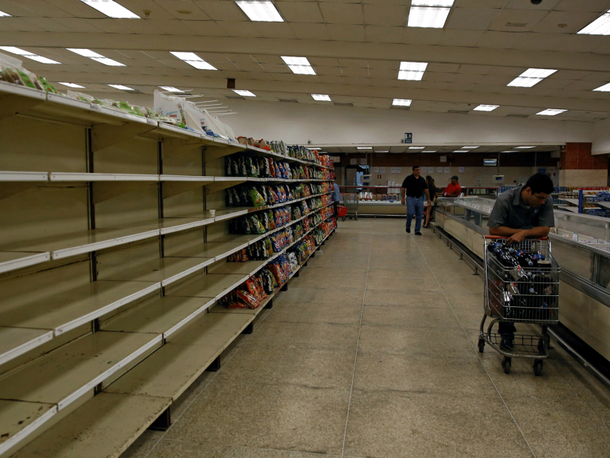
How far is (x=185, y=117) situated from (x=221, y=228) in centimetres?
144

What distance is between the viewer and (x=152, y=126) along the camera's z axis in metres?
2.36

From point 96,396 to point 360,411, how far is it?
58.9 inches

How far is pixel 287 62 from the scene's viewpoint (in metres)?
8.91

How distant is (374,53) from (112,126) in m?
5.82

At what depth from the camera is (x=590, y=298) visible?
123 inches

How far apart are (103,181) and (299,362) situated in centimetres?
189

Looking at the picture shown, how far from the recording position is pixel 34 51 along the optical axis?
29.2ft

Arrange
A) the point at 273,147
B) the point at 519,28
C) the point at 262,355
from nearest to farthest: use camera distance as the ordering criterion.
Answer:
the point at 262,355 → the point at 273,147 → the point at 519,28

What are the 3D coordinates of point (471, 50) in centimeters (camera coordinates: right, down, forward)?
(278, -299, 720)

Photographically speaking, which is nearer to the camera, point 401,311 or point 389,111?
point 401,311

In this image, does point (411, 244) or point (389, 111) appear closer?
point (411, 244)

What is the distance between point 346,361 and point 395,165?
48.5 feet

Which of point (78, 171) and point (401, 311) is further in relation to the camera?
point (401, 311)

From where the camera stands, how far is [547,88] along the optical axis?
954cm

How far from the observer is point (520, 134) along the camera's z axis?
45.4ft

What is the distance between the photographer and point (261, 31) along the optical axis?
7097 millimetres

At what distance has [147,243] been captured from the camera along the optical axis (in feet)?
10.5

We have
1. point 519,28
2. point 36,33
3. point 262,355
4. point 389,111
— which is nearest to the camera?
point 262,355

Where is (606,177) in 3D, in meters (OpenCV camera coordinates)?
(9.84, -1.69, 14.17)

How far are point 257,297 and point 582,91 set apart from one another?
947 cm

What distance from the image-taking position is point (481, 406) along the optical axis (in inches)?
106

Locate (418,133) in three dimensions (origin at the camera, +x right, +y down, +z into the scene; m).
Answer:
(3.68, -3.10, 14.03)
